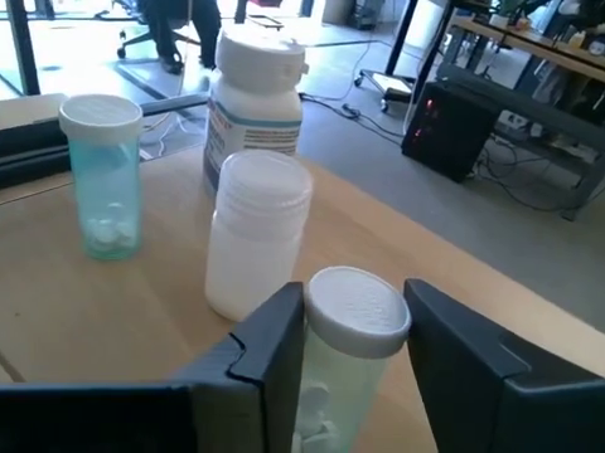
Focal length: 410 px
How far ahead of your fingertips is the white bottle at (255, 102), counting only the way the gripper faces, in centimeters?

9.5

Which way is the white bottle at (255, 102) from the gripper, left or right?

left

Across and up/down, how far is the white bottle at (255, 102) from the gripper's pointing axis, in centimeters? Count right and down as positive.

[-4.0, -4.4]

